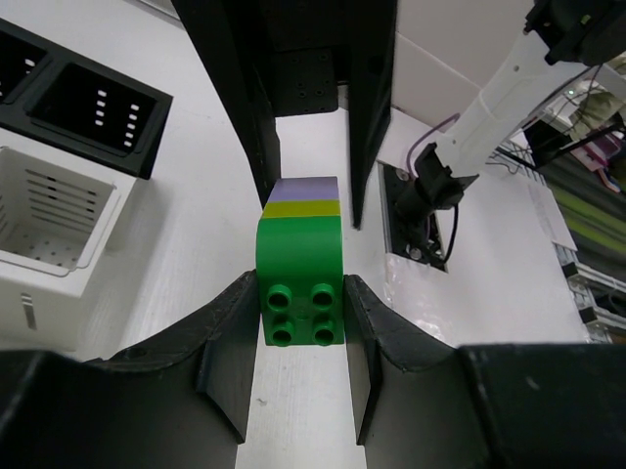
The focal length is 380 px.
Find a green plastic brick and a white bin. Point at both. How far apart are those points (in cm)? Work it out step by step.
Green plastic brick: pixel (298, 249), depth: about 13.8 cm
White bin: pixel (62, 200), depth: about 31.1 cm
Offset in the image plane: about 20.5 cm
Depth offset = 31.1 - 13.8 = 17.3 cm
Total distance = sqrt(offset in the image plane^2 + depth offset^2) = sqrt(20.5^2 + 17.3^2) = 26.8 cm
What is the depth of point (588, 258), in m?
2.850
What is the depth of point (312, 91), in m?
0.212
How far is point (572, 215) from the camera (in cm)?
312.2
